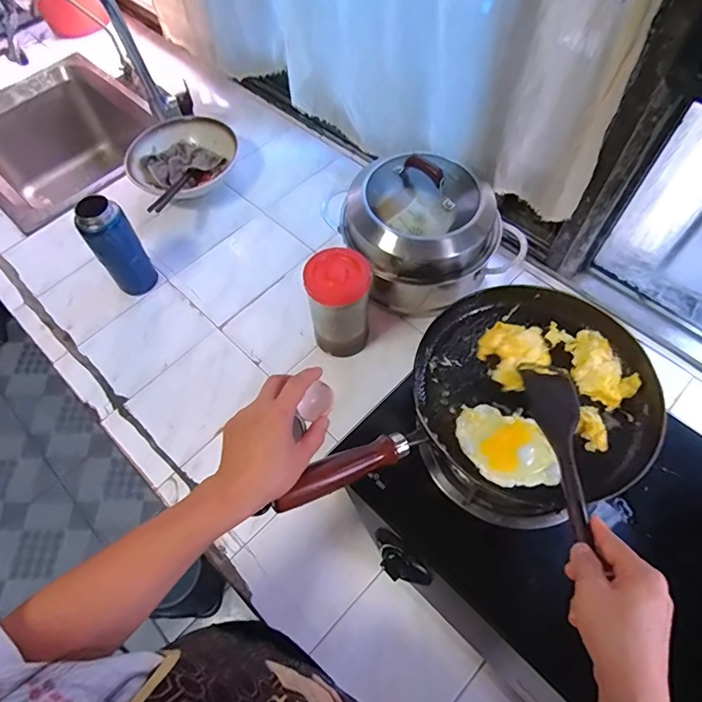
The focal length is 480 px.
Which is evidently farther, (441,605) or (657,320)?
(657,320)

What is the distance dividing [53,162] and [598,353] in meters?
1.319

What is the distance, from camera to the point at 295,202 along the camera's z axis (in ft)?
2.954

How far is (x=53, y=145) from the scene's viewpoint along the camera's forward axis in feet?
3.887

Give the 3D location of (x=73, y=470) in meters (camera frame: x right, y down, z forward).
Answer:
(-0.790, 0.339, 1.335)

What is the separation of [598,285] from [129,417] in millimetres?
765

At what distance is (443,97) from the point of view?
2.387 feet

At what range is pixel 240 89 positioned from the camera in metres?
1.060

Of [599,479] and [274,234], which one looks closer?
[599,479]

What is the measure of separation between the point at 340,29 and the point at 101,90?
0.764 metres

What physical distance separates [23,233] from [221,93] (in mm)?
551

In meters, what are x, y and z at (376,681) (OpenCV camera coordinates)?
(0.029, 0.382, 0.551)

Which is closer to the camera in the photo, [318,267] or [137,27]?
[318,267]

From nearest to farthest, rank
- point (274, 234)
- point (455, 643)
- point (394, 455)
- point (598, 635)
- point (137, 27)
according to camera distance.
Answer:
point (598, 635) → point (394, 455) → point (455, 643) → point (274, 234) → point (137, 27)

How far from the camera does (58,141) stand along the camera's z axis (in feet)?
3.906

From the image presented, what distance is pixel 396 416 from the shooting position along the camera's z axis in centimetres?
63.8

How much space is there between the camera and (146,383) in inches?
29.13

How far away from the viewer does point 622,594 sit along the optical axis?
339 millimetres

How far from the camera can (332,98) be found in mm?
873

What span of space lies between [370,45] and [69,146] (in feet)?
2.894

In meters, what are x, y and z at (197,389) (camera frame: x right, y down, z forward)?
(-0.240, 0.061, 0.737)

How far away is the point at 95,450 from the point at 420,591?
1.140 meters

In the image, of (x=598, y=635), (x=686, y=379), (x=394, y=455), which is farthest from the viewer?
(x=686, y=379)
